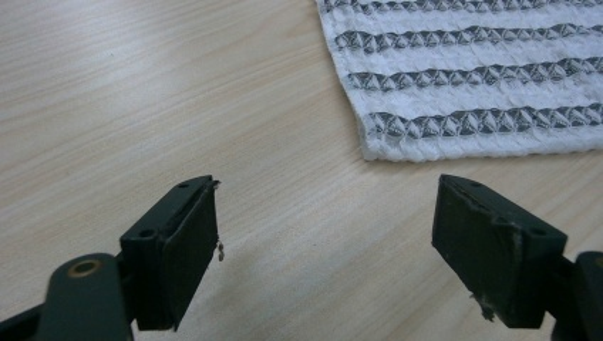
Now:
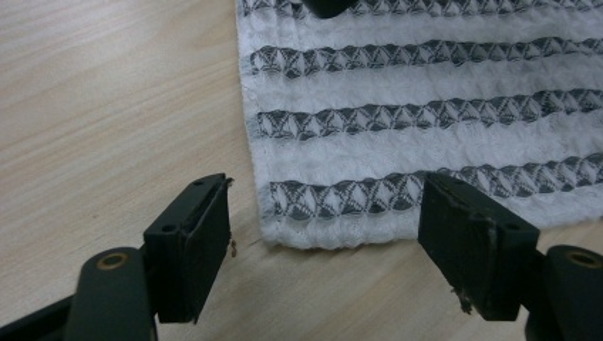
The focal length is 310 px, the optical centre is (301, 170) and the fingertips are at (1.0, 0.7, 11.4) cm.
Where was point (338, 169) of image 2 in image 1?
[413, 111]
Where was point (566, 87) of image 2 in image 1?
[583, 56]
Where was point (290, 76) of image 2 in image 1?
[366, 52]
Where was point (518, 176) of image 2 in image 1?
[553, 116]
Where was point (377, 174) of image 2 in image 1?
[444, 112]
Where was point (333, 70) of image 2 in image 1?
[398, 48]
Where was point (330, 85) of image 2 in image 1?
[398, 58]
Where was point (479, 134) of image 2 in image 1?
[518, 88]
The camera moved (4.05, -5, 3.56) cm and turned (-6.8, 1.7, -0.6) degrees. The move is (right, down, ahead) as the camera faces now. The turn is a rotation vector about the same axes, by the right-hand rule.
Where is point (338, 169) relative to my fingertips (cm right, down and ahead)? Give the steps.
Same point in image 1: (413, 111)
Lens distortion: small
Without the rotation = (413, 111) rotated by (6.8, -1.7, 0.6) degrees = (407, 74)
Parallax in y = 74 - 169 = -95 px
Pixels from centre = 74 - 170 = -96 px
Depth = (focal length × move down - pixels from centre × move ahead) / parallax = (310 × (-5) - (-96) × 3.56) / (-95) = (-1550 - (-341.76)) / (-95) = -1208.24 / (-95) = 12.7 cm
Right of the camera = (x - centre x) × depth / focal length = (338 - 301) × 12.7 / 310 = 1.5 cm
Down from the camera = (y - centre y) × depth / focal length = (169 - 170) × 12.7 / 310 = 0.0 cm
Offset = (right, down, depth) - fingertips = (1.5, 0.0, 12.7) - (1.0, 0.7, 11.4) = (0.5, -0.7, 1.3) cm
If I closed now, would that point be between the fingertips? no
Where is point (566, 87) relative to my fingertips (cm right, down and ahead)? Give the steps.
Same point in image 1: (583, 56)
Lens distortion: small
Without the rotation = (583, 56) rotated by (6.8, -1.7, 0.6) degrees = (582, 19)
Parallax in y = 19 - 87 = -68 px
Pixels from centre = 19 - 170 = -151 px
Depth = (focal length × move down - pixels from centre × move ahead) / parallax = (310 × (-5) - (-151) × 3.56) / (-68) = (-1550 - (-537.56)) / (-68) = -1012.44 / (-68) = 14.9 cm
Right of the camera ≈ 12.9 cm
Down from the camera ≈ -4.1 cm
Offset = (right, down, depth) - fingertips = (12.9, -4.1, 14.9) - (1.0, 0.7, 11.4) = (11.9, -4.8, 3.5) cm
If I closed now, would that point be between the fingertips? no
